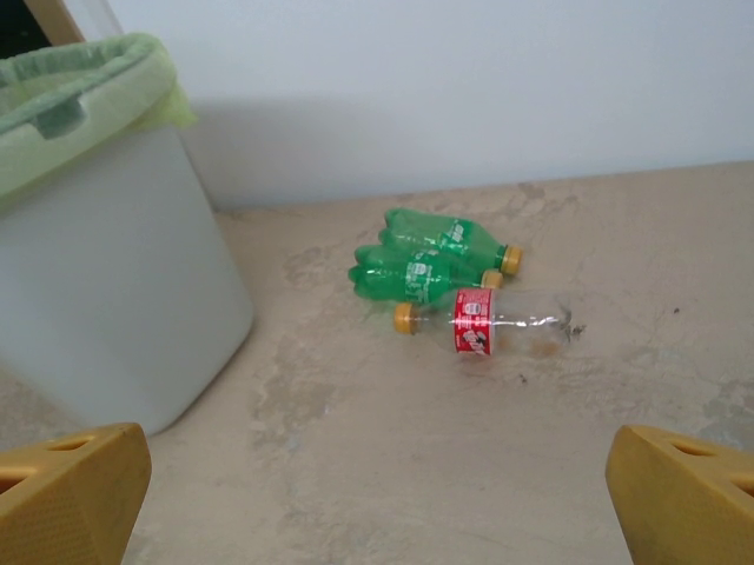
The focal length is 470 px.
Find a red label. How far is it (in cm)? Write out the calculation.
Position in the image: (473, 320)
Edges: (473, 288), (473, 352)
Size in the image = 352 - 288 = 64 px
Real size ≈ 5.7 cm
Distance = focal length * real size / size in the image = 470 * 5.7 / 64 = 41.9 cm
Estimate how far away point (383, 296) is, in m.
0.505
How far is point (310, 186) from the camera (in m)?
0.732
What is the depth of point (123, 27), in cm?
61.6
